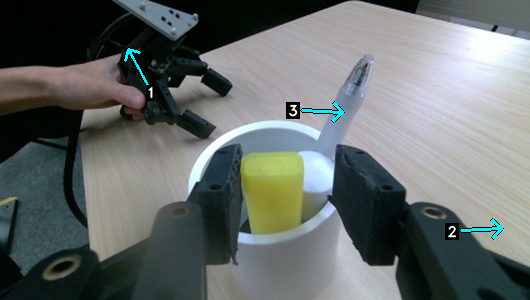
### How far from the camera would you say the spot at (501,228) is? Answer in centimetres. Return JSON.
{"answer_cm": 20.1}

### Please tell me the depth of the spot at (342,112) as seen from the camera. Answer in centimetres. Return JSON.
{"answer_cm": 12.3}

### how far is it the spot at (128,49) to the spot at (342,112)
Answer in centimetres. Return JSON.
{"answer_cm": 26.5}

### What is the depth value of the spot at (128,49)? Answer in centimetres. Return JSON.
{"answer_cm": 29.1}

